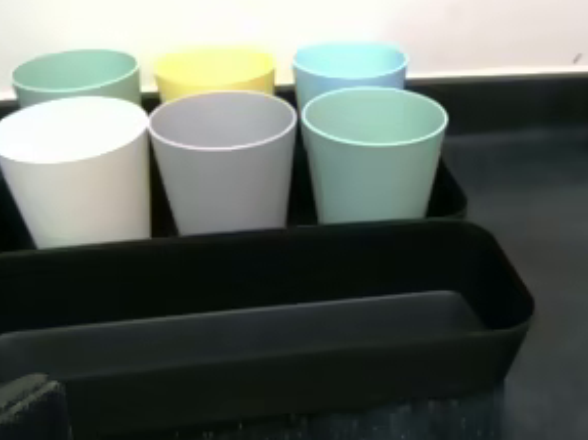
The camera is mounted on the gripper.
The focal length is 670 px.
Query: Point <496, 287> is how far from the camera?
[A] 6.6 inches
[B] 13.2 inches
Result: B
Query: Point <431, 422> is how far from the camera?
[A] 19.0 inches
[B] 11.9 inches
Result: B
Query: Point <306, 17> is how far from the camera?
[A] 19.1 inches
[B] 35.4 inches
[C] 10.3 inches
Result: A
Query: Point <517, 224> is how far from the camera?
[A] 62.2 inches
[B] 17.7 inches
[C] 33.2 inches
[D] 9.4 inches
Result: B
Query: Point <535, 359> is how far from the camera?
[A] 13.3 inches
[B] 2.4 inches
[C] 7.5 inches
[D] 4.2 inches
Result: A
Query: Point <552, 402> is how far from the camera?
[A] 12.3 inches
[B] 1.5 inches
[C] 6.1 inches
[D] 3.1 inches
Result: A
